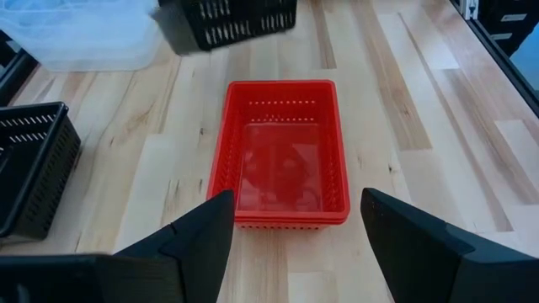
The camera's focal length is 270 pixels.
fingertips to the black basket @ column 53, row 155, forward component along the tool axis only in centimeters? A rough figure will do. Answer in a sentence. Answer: The axial distance from the jaws to the black basket @ column 53, row 155 is 17 centimetres.
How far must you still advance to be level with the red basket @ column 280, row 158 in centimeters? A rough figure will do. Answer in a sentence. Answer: In the pointing direction, the distance still to close between the jaws and the red basket @ column 280, row 158 is 20 centimetres.
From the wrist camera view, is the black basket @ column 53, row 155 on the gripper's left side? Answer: yes
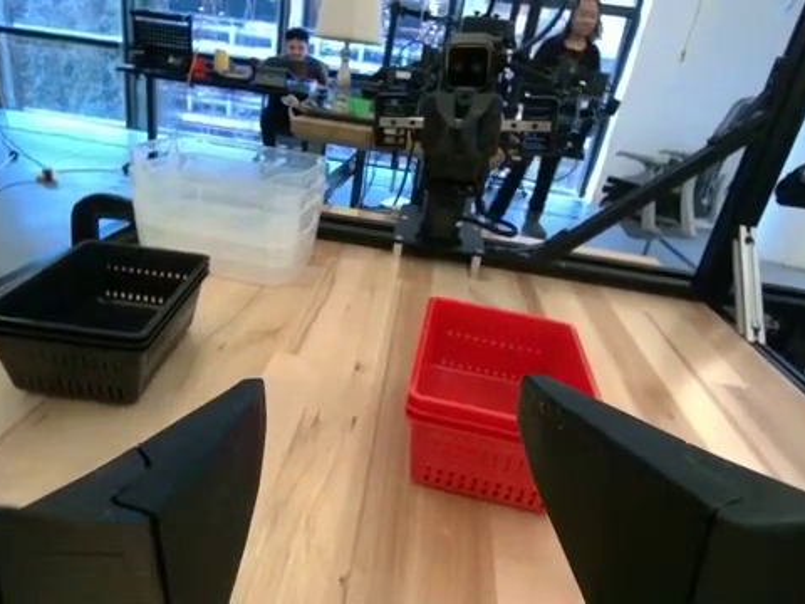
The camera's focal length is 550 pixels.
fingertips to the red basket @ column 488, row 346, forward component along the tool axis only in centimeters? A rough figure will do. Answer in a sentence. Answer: The axial distance from the jaws to the red basket @ column 488, row 346 is 31 centimetres.
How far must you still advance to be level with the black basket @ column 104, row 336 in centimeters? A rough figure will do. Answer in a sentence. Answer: In the pointing direction, the distance still to close between the jaws and the black basket @ column 104, row 336 is 23 centimetres.
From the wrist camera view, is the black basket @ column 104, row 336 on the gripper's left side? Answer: yes
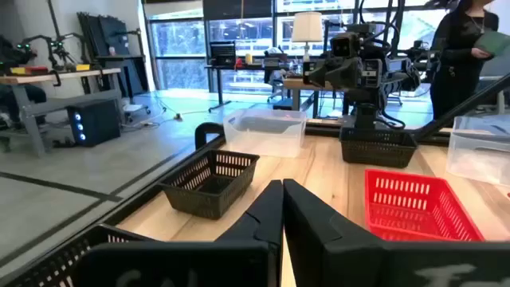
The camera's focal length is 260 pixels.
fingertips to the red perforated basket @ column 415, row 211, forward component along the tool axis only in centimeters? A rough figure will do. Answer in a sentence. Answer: The axial distance from the jaws to the red perforated basket @ column 415, row 211 is 24 centimetres.
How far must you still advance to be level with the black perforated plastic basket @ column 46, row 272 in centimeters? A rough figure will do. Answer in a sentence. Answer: In the pointing direction, the distance still to close between the jaws and the black perforated plastic basket @ column 46, row 272 is 11 centimetres.
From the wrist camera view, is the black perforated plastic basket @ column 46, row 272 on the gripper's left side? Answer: yes
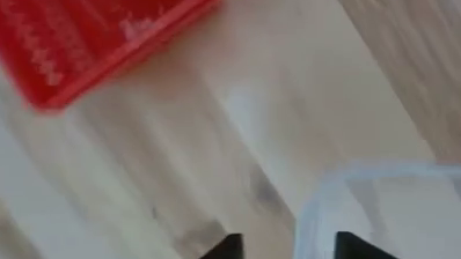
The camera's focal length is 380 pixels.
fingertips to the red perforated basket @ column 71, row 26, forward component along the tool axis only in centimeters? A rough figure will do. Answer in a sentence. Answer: The axial distance from the jaws to the red perforated basket is 15 centimetres.
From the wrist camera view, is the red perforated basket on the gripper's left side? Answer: yes
